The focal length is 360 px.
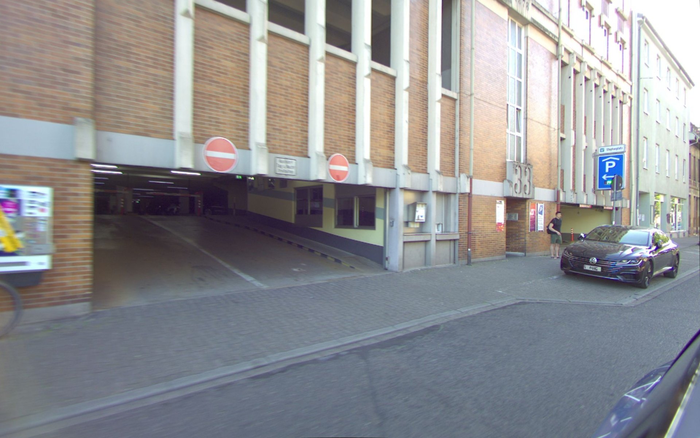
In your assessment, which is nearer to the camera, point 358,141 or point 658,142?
point 358,141

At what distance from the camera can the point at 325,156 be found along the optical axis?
25.9 feet

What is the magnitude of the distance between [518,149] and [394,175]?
6670 millimetres

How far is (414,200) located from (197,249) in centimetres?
605

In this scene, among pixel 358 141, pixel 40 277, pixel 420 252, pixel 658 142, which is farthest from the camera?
pixel 658 142

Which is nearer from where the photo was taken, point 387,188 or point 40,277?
point 40,277

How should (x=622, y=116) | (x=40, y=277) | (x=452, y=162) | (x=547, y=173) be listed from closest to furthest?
(x=40, y=277) < (x=452, y=162) < (x=547, y=173) < (x=622, y=116)

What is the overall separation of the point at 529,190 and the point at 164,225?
1334cm

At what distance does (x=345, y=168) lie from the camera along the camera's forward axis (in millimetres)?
8069

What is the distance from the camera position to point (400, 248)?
914 cm

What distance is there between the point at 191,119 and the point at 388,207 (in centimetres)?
525

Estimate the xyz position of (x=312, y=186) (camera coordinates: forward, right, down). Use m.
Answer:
(12.75, -1.16, -0.96)

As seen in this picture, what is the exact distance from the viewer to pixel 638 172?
2160 cm

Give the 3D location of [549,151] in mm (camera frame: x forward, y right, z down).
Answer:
(14319, 8085, -2416)

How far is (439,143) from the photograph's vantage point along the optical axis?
9.85 m

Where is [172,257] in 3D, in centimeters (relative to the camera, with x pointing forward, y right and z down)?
(882, -420, 99)

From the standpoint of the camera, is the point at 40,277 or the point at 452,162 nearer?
the point at 40,277

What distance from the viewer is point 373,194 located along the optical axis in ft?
33.8

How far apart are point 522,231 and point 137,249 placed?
1270cm

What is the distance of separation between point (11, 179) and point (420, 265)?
8391mm

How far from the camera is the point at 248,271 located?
8233mm

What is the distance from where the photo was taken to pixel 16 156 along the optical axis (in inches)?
183

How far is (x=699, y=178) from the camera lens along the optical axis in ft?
115
